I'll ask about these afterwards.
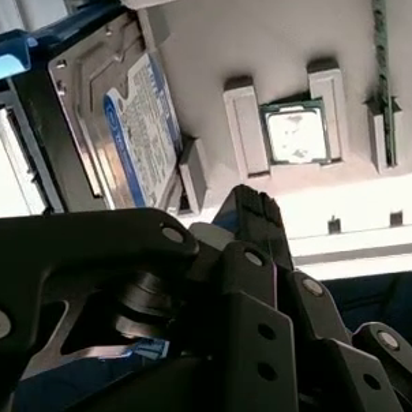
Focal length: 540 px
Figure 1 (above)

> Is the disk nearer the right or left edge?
left
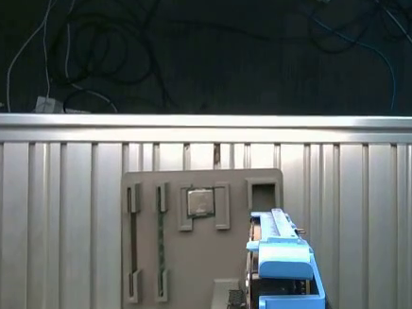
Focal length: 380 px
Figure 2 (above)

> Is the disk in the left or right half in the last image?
right
